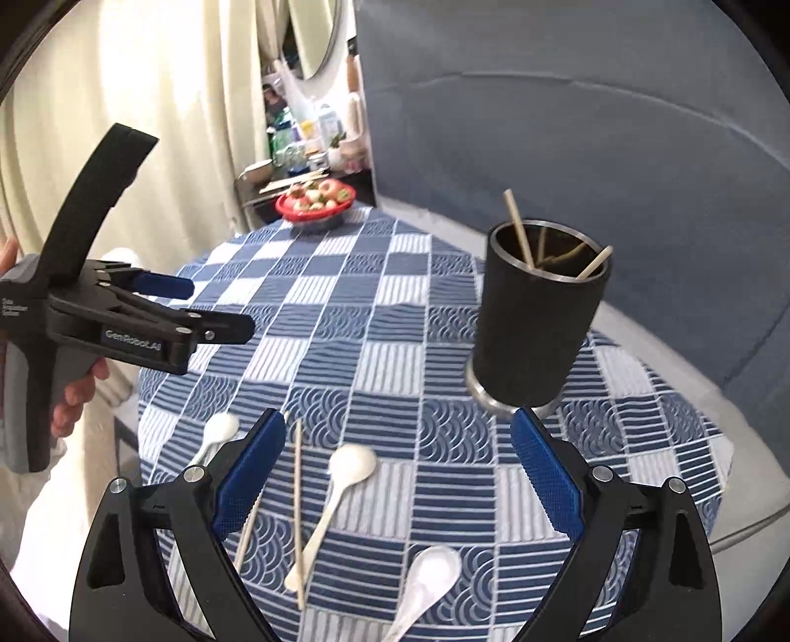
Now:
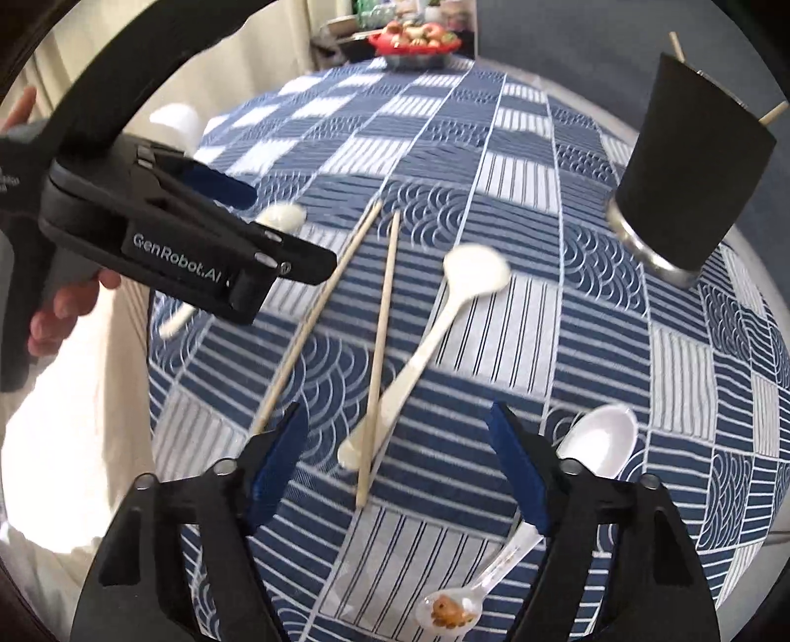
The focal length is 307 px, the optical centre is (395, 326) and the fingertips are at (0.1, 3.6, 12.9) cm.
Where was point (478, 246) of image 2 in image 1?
[352, 445]
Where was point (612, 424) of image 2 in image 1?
[440, 556]
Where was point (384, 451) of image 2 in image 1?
[311, 579]
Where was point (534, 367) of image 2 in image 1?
[396, 522]
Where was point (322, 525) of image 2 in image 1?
[284, 621]
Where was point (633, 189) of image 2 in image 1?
[481, 360]
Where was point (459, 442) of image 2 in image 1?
[354, 571]
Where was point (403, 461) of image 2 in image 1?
[323, 584]
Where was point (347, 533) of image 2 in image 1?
[299, 624]
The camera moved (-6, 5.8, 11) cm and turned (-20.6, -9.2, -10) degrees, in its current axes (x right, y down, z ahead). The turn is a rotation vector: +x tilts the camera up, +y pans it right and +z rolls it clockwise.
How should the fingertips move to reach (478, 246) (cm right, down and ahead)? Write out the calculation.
In image 1: (352, 445)
Lens distortion: too large to triangulate
Depth by eye ≈ 19.2 cm
Right of the camera ≈ 5.4 cm
Down from the camera ≈ -5.3 cm
Offset = (right, down, depth) - fingertips = (5.4, -5.3, 19.2) - (0.1, 3.6, 12.9) = (5.3, -8.9, 6.3) cm
Between the fingers? no
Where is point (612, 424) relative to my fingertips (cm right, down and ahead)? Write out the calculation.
In image 1: (440, 556)
Lens distortion: too large to triangulate
Depth by eye ≈ 11.0 cm
Right of the camera ≈ 10.1 cm
Down from the camera ≈ 4.6 cm
Offset = (right, down, depth) - fingertips = (10.1, 4.6, 11.0) - (0.1, 3.6, 12.9) = (10.0, 1.0, -1.9) cm
Between the fingers? no
